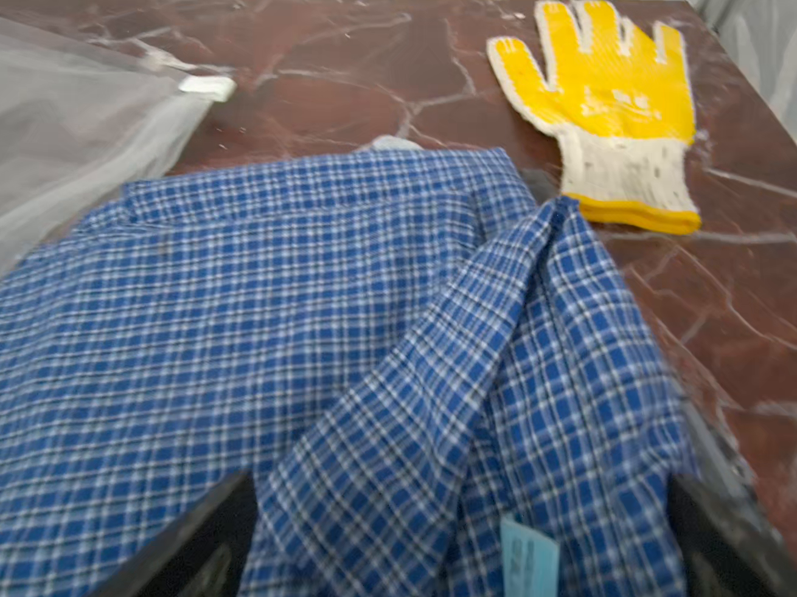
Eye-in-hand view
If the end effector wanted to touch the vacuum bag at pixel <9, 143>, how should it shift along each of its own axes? left: 26.4 centimetres / up: 3.6 centimetres / forward: 17.6 centimetres
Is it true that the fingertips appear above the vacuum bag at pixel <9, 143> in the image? no
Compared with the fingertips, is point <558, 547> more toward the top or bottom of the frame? bottom
